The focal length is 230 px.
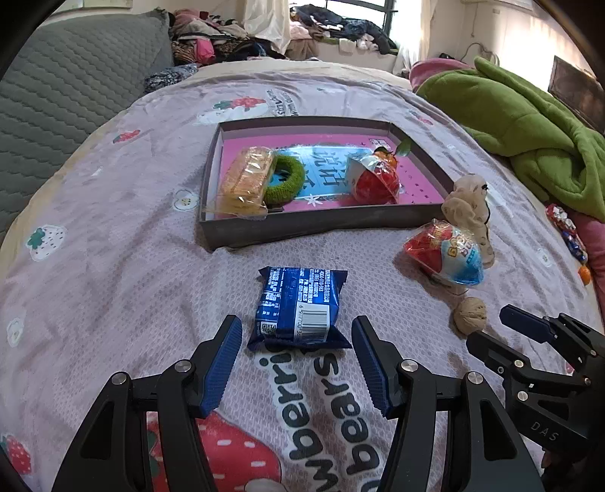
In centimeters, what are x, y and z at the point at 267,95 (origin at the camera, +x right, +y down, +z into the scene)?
(-7.6, -39.9, 46.2)

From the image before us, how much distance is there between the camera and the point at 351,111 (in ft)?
1.410

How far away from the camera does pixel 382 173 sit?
20.4 cm

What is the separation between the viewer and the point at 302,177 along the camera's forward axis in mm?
243

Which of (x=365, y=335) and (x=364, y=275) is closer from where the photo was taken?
(x=365, y=335)

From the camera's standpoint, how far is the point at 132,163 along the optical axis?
280 millimetres

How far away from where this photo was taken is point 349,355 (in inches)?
5.84

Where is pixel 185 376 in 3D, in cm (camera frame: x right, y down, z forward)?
(-4.0, 4.1, 6.7)

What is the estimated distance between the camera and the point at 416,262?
0.642ft

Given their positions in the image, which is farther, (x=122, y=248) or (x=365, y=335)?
(x=122, y=248)

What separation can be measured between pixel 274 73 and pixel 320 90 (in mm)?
252

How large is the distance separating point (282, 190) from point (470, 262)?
18.6 centimetres

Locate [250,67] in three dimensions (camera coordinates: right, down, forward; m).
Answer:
(-0.247, -0.968, 0.866)

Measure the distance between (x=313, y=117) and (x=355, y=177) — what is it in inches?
7.28

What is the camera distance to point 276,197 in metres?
0.227

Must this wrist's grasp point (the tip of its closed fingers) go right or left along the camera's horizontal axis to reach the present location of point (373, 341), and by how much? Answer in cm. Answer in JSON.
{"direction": "right", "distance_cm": 3.2}

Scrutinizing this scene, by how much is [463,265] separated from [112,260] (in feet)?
1.023

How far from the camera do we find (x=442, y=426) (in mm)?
106

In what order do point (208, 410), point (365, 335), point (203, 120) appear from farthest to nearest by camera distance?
point (203, 120) → point (365, 335) → point (208, 410)

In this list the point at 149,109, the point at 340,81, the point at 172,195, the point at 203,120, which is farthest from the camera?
the point at 340,81

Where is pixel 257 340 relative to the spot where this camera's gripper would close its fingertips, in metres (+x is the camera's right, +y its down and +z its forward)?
(-0.027, 0.018, 0.016)

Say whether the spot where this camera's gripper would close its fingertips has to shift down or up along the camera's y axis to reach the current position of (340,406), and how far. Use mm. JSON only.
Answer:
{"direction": "down", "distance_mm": 54}

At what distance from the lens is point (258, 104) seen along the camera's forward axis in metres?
0.422

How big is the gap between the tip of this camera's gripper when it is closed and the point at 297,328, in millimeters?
12

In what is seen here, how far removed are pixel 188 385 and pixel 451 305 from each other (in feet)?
0.651

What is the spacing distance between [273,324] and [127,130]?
55.0cm

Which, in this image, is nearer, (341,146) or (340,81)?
(341,146)
